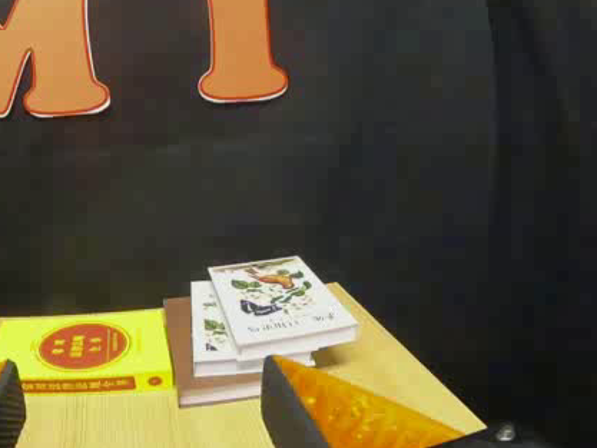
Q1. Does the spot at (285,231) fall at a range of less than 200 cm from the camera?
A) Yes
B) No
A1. A

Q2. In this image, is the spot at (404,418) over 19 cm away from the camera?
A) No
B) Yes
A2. A

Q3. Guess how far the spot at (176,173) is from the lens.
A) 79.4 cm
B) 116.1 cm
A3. A

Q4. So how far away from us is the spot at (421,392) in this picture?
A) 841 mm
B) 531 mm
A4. B

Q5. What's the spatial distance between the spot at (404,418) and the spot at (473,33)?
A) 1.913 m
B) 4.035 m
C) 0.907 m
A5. C

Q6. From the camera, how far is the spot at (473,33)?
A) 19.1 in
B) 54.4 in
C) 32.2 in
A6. C

